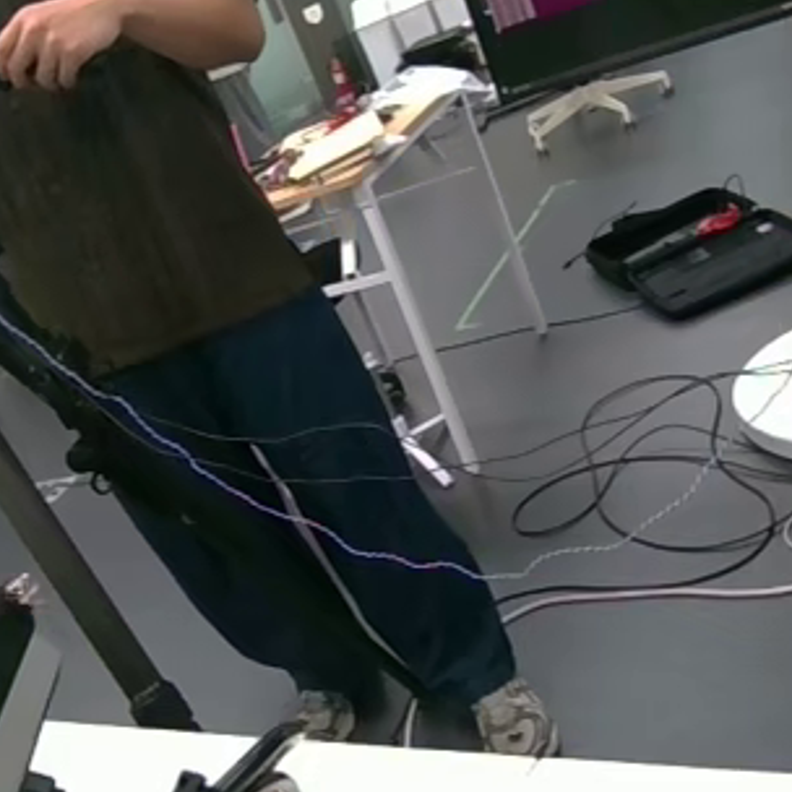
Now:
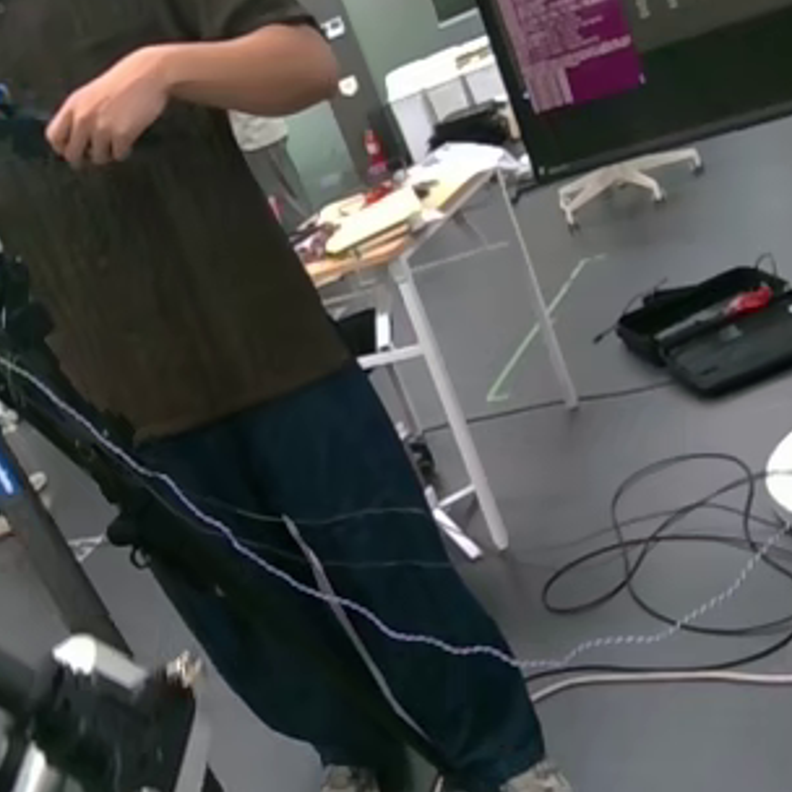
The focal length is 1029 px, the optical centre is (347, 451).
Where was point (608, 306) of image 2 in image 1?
[577, 231]
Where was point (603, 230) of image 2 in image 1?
[572, 156]
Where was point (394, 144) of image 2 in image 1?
[361, 73]
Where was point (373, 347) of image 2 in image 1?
[339, 275]
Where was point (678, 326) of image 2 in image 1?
[647, 250]
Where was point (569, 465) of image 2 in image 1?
[539, 391]
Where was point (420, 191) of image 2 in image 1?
[383, 115]
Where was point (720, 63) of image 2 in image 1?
out of view
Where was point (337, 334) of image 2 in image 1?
[300, 261]
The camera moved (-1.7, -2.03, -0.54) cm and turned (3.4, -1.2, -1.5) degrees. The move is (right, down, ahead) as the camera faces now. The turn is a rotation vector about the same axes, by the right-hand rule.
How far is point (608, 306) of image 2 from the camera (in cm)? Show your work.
Same point in image 1: (577, 231)
Lens distortion: small
With the camera's turn undone = (577, 231) rotated by (-3.4, 1.2, 1.5) degrees = (602, 300)
Parallax in x = 602 − 608 = -6 px, too small to triangulate
Estimated depth ≈ 330.1 cm
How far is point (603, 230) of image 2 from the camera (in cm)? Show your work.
Same point in image 1: (572, 156)
Lens distortion: small
With the camera's turn undone = (572, 156) rotated by (-3.4, 1.2, 1.5) degrees = (598, 226)
Parallax in x = 598 − 603 = -5 px, too small to triangulate
Estimated depth ≈ 411.4 cm
